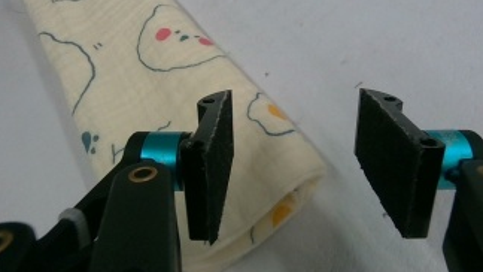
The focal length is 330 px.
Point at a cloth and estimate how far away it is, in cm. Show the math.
Location: (137, 63)
Edge pixels: (83, 138), (201, 30)
Span in pixels = sqrt((201 - 83)**2 + (138 - 30)**2) = 160 px
True span ~ 7.4 cm
Depth = focal length * true span / span in pixels = 330 * 7.4 / 160 = 15.3 cm
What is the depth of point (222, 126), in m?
0.085
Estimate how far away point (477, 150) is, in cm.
7.4
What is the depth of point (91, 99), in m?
0.158
